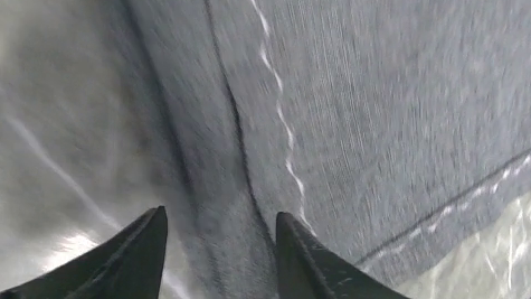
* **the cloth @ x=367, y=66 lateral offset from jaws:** Right: 2.4 in
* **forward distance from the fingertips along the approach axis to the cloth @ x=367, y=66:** 2.9 in
